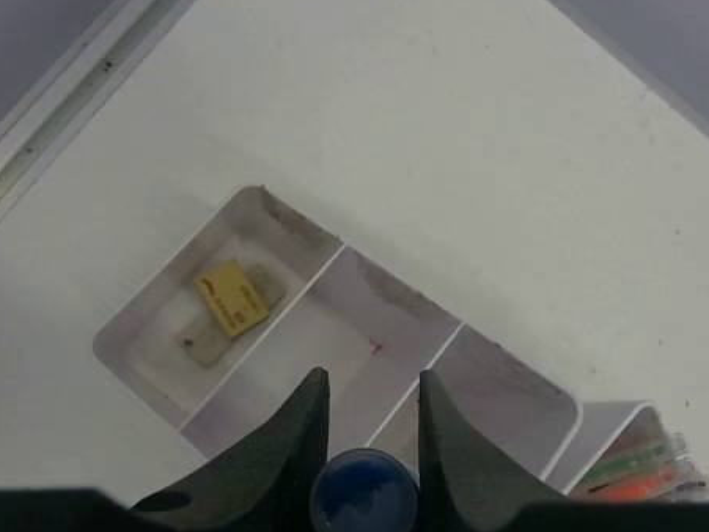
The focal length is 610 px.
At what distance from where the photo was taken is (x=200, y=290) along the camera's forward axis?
0.945 ft

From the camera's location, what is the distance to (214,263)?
0.988 ft

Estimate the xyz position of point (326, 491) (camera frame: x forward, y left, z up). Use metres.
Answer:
(0.103, 0.005, -0.039)

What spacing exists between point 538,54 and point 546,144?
0.059 meters

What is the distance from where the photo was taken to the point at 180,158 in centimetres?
32.6

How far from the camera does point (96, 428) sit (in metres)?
0.290

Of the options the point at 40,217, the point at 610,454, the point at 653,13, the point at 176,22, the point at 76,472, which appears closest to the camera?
the point at 610,454

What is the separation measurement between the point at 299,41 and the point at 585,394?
259 millimetres

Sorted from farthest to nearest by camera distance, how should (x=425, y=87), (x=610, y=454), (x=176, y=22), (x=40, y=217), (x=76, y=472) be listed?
1. (x=425, y=87)
2. (x=176, y=22)
3. (x=40, y=217)
4. (x=76, y=472)
5. (x=610, y=454)

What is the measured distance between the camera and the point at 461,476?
0.082 m

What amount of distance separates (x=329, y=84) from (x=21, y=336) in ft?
0.664

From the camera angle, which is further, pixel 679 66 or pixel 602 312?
pixel 679 66

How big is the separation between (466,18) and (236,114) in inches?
6.07

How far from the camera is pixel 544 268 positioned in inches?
14.04

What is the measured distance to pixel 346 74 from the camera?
355 mm

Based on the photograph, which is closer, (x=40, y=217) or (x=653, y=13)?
(x=40, y=217)

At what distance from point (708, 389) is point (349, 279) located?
25.6 cm

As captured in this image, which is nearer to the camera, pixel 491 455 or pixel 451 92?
pixel 491 455

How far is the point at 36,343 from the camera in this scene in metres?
0.293

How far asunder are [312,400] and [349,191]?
0.744 feet

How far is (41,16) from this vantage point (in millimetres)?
326

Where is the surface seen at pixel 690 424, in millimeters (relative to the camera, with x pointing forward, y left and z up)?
(356, -208, -97)

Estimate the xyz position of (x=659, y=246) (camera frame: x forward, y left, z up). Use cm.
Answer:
(37.7, -19.4, 1.3)
